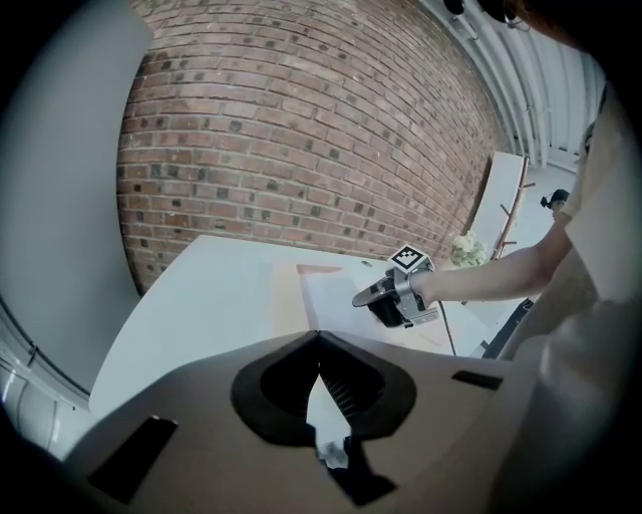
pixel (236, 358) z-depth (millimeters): 63
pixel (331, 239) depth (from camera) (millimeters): 703
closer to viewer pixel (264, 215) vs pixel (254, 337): pixel (254, 337)
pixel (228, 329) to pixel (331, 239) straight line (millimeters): 559
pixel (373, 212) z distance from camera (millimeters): 697
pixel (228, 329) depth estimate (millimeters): 242
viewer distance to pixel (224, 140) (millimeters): 389
